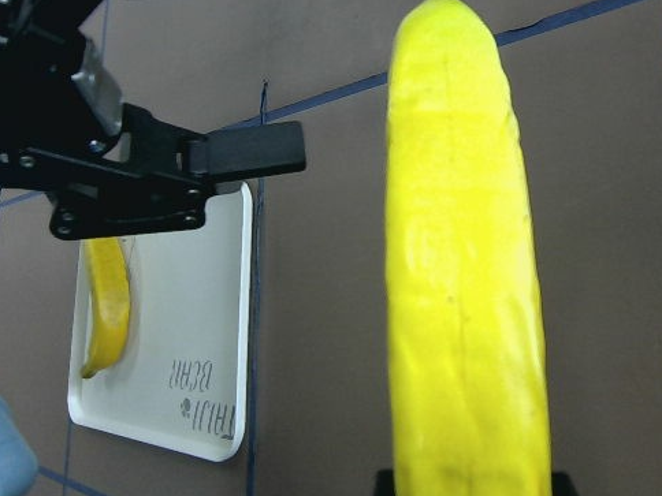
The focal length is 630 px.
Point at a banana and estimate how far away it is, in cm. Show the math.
Location: (465, 328)
Edge pixels: (386, 252), (532, 245)
Size in pixels = √((532 - 386)² + (252 - 245)²) = 146 px
True size ≈ 2.8 cm
Depth = focal length · true size / size in pixels = 630 · 2.8 / 146 = 12.1 cm
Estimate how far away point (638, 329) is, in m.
0.352
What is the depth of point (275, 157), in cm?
30.3
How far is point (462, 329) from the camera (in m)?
0.115
